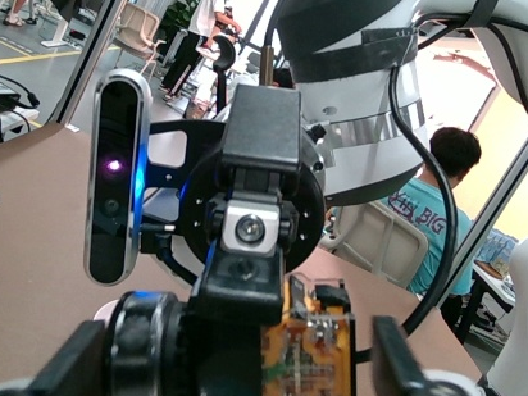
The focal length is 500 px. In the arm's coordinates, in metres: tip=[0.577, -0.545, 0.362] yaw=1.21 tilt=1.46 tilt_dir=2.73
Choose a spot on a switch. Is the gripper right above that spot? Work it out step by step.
Switch: at (310, 369)
Spot straight below the gripper: (242, 331)
Offset right in the image ≈ 0.023 m
Offset up in the image ≈ -0.012 m
Image right, in the arm's axes = (cos(yaw), sin(yaw)) = (cos(1.21), sin(1.21)) = (0.353, 0.936)
Image up, in the arm's axes = (-sin(yaw), cos(yaw)) = (-0.936, 0.353)
Move = offset right × image right + offset up × image up = 0.023 × (0.353, 0.936) + (-0.012) × (-0.936, 0.353) = (0.019, 0.017) m
Target = tip + move = (0.577, -0.545) + (0.019, 0.017) = (0.596, -0.528) m
Distance to move = √(0.019² + 0.017²) = 0.025 m
Lined up (within 0.02 m)? 0.025 ≥ 0.02, so no
